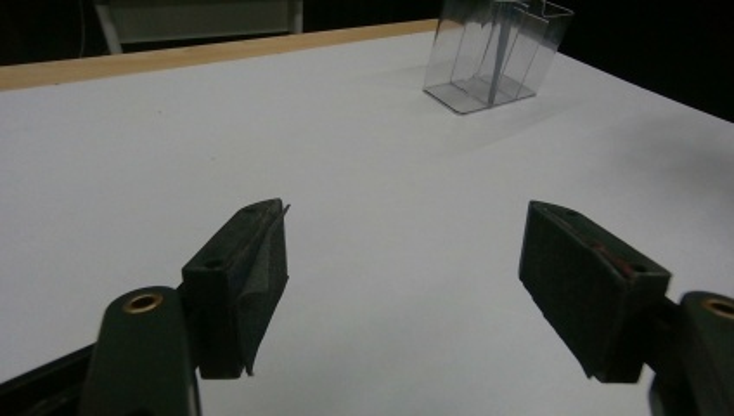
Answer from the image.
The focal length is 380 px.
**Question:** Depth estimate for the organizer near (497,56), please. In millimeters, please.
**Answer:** 335 millimetres or so.

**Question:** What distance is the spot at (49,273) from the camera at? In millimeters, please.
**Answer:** 180 millimetres.

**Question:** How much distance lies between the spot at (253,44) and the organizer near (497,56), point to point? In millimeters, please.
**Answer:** About 305 millimetres, straight-line.

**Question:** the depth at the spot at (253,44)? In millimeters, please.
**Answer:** It's about 475 millimetres away.

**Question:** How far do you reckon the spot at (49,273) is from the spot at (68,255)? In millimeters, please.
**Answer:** It comes to 11 millimetres.

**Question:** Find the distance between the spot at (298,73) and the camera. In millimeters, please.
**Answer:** Estimated at 383 millimetres.

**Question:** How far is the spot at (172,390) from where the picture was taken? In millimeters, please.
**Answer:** 49 millimetres from the camera.

